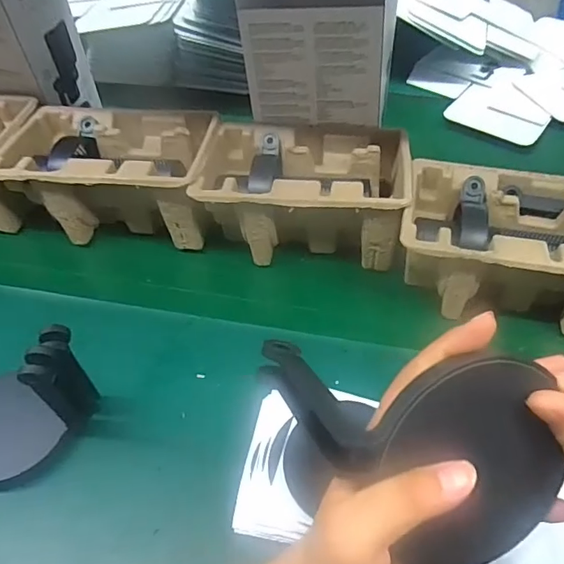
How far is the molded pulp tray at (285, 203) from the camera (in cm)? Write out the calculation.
Endpoints: (187, 189), (411, 200)
Actual size ~ 25.8 cm
Size in pixels = sqrt((411 - 187)**2 + (200 - 189)**2) = 224 px
Focal length ~ 500 px
Distance = focal length * actual size / size in pixels = 500 * 25.8 / 224 = 57.6 cm
